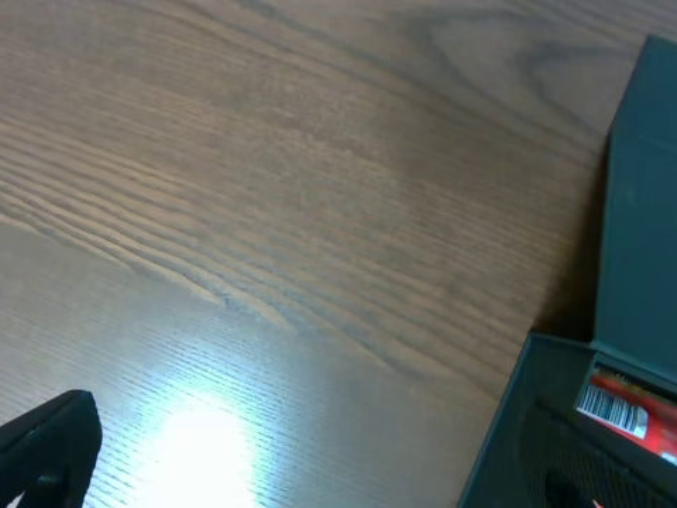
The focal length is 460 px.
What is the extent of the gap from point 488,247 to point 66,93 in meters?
0.35

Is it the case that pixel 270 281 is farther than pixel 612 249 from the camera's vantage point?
Yes

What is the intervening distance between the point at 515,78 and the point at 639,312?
7.47 inches

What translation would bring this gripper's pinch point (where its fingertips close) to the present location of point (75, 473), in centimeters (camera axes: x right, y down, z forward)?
(-4.2, 0.8, -1.1)

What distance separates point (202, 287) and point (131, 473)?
152 mm

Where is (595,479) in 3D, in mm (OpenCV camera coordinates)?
(40, 35, 73)

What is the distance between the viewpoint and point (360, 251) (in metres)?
0.35

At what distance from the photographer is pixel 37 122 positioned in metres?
0.35

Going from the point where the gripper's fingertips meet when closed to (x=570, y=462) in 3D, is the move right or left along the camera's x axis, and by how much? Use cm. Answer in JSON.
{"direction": "right", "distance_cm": 4.7}

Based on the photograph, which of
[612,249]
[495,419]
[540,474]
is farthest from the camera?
[495,419]

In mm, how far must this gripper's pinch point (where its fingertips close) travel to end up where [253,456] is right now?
276

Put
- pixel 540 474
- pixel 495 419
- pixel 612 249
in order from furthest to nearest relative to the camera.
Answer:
pixel 495 419 → pixel 612 249 → pixel 540 474

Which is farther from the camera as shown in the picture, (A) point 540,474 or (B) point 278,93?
(B) point 278,93

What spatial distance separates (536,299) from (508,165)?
0.334ft

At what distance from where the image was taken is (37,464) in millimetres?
71

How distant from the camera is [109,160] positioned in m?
0.35

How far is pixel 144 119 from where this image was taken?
1.160 feet

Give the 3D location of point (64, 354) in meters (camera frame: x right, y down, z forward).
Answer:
(-0.215, 0.079, 0.341)

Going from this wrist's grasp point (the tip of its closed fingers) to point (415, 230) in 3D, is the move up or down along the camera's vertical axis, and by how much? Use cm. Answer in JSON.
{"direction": "up", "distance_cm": 5.1}

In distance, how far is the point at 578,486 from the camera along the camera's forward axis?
79 millimetres

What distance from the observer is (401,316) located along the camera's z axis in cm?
34.6

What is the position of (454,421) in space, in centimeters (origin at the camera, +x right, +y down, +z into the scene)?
(8.4, 12.2, 34.1)

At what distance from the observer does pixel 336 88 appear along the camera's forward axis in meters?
0.36

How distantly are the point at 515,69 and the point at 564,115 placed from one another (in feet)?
0.17

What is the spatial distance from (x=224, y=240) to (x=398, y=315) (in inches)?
5.64

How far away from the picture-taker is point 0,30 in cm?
35.7

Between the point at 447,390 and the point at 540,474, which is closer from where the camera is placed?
the point at 540,474
